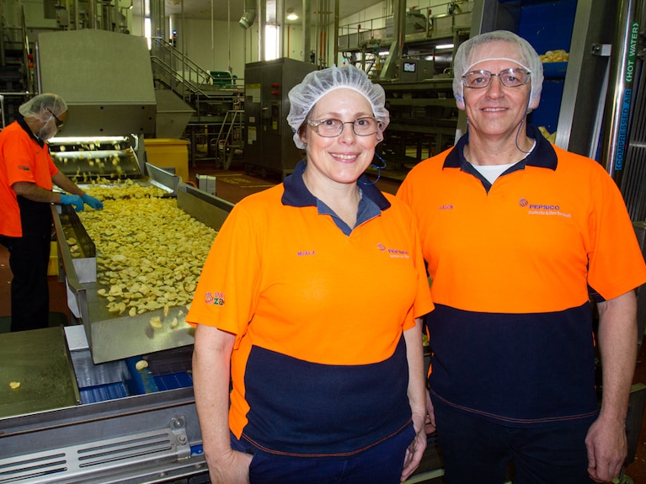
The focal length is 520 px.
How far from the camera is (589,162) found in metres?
1.40

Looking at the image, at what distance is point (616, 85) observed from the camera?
1.67 metres

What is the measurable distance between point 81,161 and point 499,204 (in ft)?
14.3

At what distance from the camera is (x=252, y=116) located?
9881 millimetres

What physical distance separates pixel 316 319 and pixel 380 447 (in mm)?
363

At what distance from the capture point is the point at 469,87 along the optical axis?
4.76ft

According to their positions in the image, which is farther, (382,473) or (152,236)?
(152,236)

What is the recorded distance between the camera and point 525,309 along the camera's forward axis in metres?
1.36

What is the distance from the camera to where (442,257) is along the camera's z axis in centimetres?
144

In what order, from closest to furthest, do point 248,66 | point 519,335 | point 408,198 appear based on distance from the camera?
point 519,335 < point 408,198 < point 248,66

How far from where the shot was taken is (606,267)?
4.42 feet

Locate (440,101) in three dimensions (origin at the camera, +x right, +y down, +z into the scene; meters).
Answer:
(1.86, -2.22, 8.20)

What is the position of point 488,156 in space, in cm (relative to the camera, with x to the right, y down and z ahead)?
(46, -24, 146)

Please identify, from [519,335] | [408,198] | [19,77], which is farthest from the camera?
[19,77]

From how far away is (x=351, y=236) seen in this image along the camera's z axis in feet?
3.93

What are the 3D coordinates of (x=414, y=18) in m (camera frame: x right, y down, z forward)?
(2.23, -5.46, 12.67)

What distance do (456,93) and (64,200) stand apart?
2.72 metres

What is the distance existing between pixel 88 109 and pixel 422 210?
12.0ft

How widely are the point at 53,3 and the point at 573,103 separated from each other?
37.9 ft

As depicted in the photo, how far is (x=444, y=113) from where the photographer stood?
28.9 ft

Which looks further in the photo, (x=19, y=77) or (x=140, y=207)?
(x=19, y=77)

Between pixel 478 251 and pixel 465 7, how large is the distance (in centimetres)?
1224

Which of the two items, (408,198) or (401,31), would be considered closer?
(408,198)
